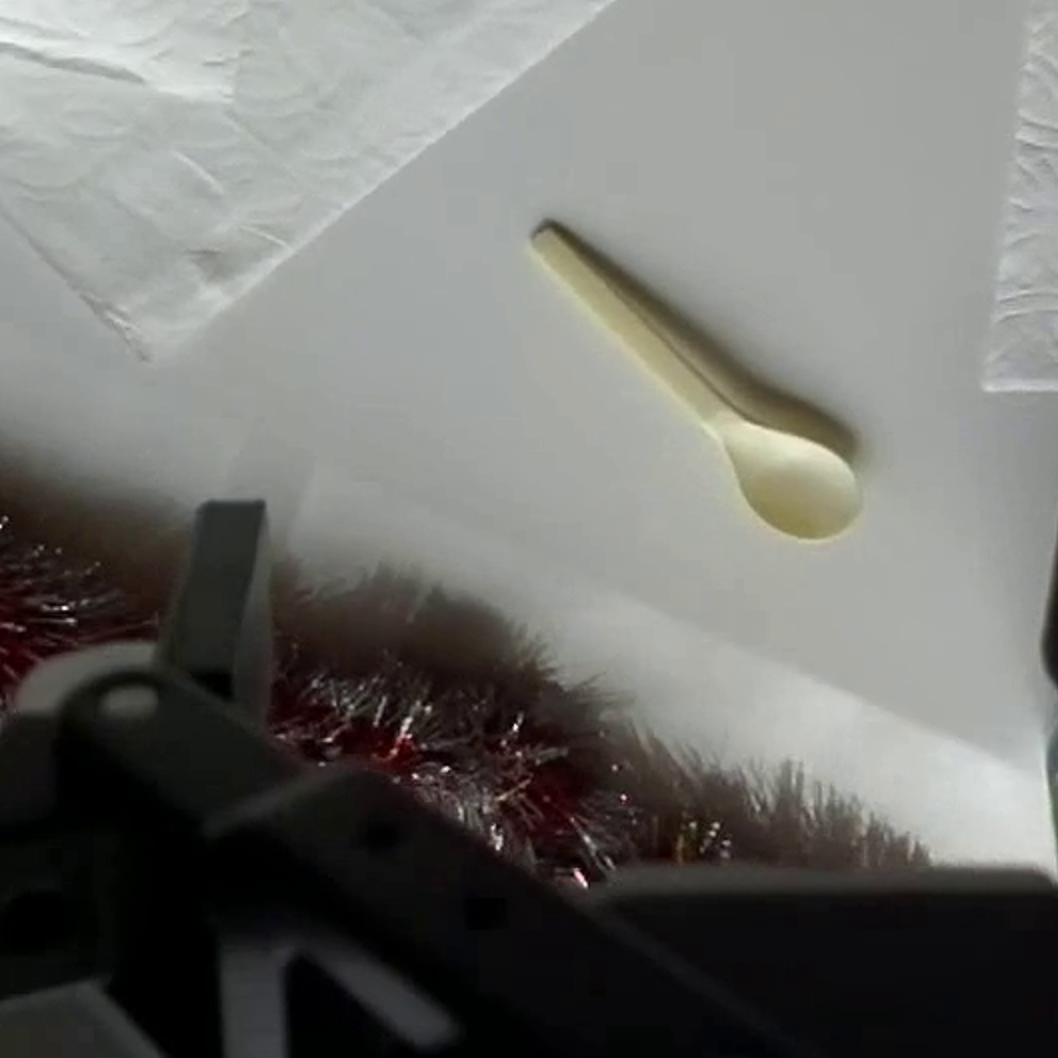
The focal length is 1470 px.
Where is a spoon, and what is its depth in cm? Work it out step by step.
Pixel: (787, 447)
Endpoints: (552, 224), (850, 522)
Span in pixels = √((850 - 552)² + (522 - 224)²) = 421 px
Actual span ≈ 14.5 cm
Depth = focal length × actual span / span in pixels = 1470 × 14.5 / 421 = 50.6 cm
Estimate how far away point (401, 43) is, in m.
0.439
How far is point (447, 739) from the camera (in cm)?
55.1
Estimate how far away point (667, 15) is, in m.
0.421
